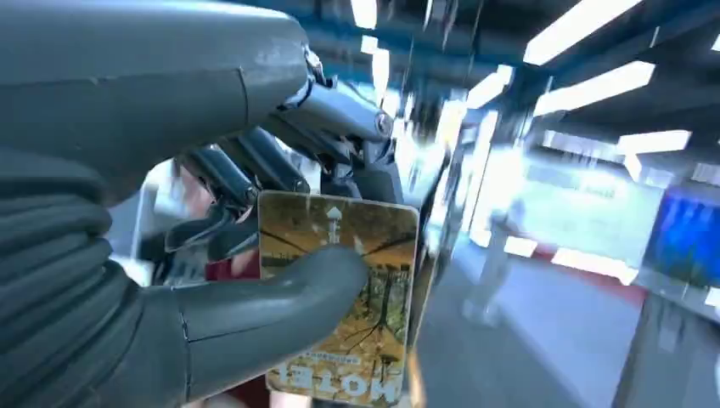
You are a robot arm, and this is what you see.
What's the distance to the spot at pixel (x=430, y=179) from the camera position? No need to be exact.
=> 1.9 m
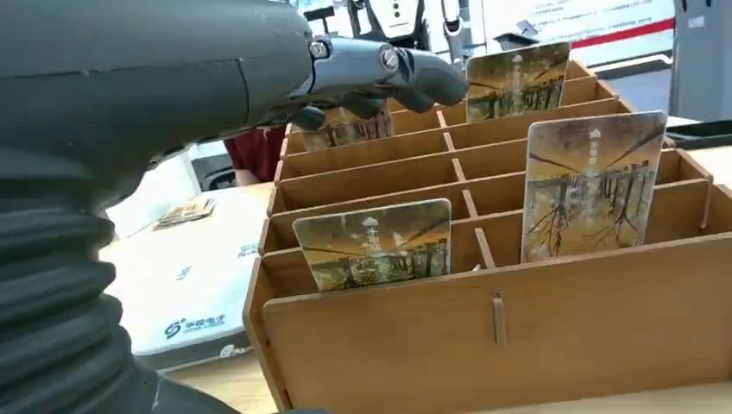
What's the distance to the spot at pixel (x=532, y=85) from the camera position? No need to be exact.
=> 0.2 m
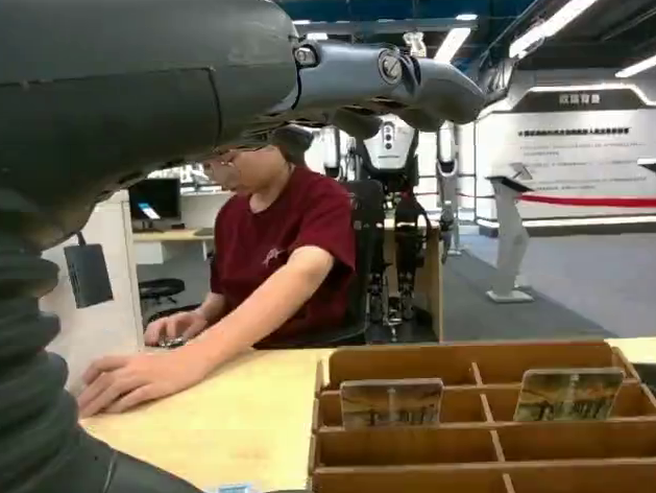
What's the distance to the spot at pixel (x=286, y=217) from the camera position? No need to be exact.
=> 0.8 m
